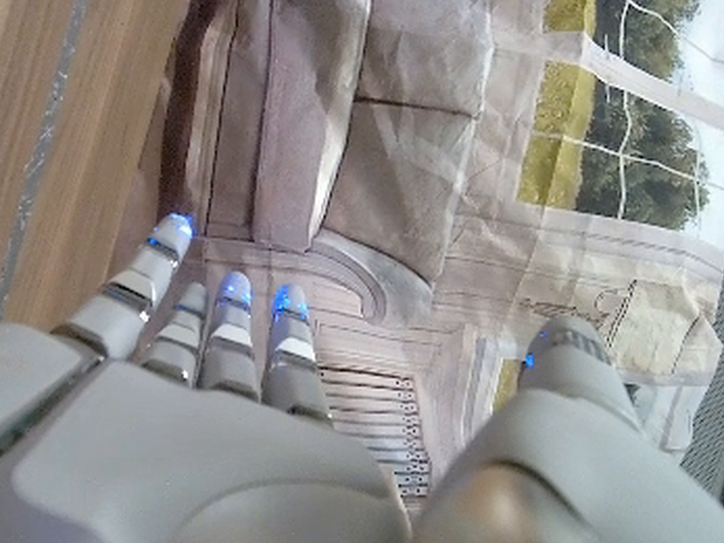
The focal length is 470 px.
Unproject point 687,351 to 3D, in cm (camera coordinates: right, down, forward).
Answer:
(40.8, 9.7, 68.6)

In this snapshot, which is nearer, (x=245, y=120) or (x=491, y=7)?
(x=245, y=120)

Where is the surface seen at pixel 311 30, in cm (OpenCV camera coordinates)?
(-6.5, -26.9, 56.8)

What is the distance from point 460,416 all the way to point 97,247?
1.588 ft

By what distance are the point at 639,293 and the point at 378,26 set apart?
0.431 m

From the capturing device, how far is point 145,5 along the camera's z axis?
15.76 inches

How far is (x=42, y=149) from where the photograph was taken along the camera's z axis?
0.275 m

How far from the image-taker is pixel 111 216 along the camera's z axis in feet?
1.490

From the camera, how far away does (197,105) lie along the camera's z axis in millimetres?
516

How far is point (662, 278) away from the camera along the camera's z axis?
0.635 meters

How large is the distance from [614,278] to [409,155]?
0.918 feet

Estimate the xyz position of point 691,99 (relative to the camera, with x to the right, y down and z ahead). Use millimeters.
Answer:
(421, -208, 707)

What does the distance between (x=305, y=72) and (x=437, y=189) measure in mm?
206

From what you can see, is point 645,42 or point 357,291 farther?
point 645,42

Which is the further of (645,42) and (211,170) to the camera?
(645,42)

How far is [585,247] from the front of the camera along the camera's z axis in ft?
2.004

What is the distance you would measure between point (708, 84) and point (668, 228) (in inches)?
9.17

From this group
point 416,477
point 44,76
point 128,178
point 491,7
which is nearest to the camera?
point 44,76

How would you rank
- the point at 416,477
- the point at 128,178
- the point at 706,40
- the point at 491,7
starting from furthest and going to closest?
the point at 706,40 → the point at 491,7 → the point at 416,477 → the point at 128,178

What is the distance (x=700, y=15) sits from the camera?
0.726m

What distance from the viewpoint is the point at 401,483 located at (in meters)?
0.550

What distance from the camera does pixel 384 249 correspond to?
0.603 metres

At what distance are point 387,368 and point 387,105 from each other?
0.961 ft
